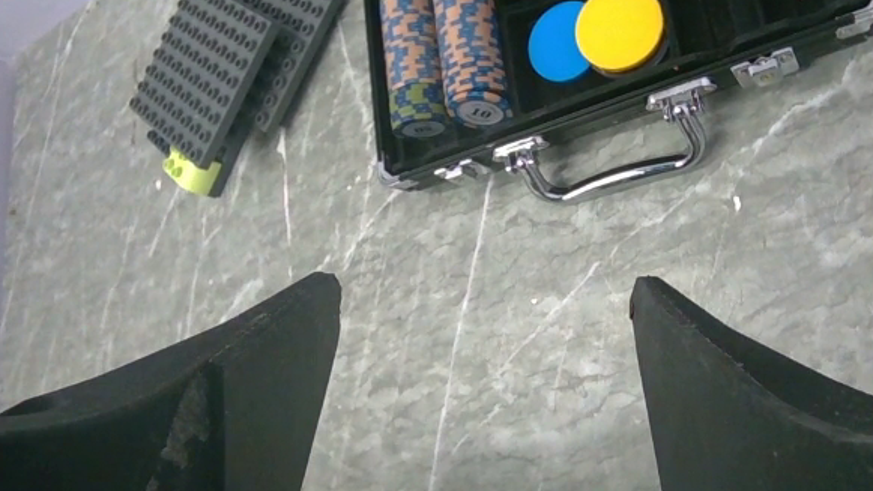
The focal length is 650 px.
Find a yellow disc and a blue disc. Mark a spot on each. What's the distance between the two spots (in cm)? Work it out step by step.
Yellow disc: pixel (621, 17), depth ≈ 36.4 cm
Blue disc: pixel (559, 63), depth ≈ 39.2 cm
Difference in the image plane ≈ 3.8 cm
Depth difference = 39.2 - 36.4 = 2.8 cm
Distance = sqrt(difference in the image plane^2 + depth difference^2) = sqrt(3.8^2 + 2.8^2) = 4.7 cm
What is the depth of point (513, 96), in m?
0.391
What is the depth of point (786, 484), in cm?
6.6
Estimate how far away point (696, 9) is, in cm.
35.5
